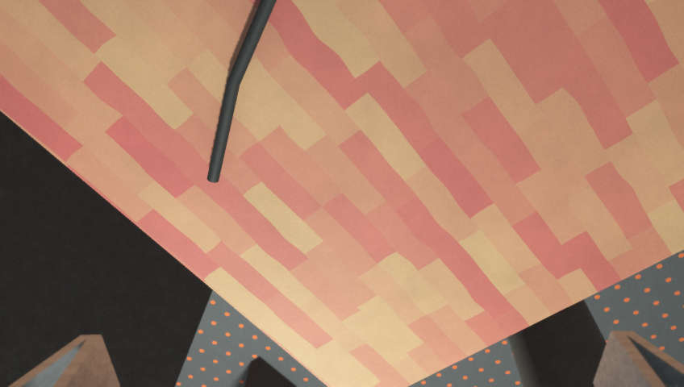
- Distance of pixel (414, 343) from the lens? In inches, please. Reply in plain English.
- The distance between the lens and pixel (414, 343) is 14.2 inches.
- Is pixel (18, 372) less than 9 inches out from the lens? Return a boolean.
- False
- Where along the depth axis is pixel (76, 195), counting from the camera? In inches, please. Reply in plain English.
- Seen from the camera, pixel (76, 195) lies at a depth of 28.4 inches.
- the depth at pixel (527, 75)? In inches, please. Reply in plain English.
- Measured from the camera, pixel (527, 75) is 10.4 inches away.
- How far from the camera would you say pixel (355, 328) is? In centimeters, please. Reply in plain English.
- The estimated depth of pixel (355, 328) from the camera is 35.6 centimeters.
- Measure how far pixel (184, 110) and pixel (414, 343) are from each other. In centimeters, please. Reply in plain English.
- distance from pixel (184, 110) to pixel (414, 343) is roughly 21.5 centimeters
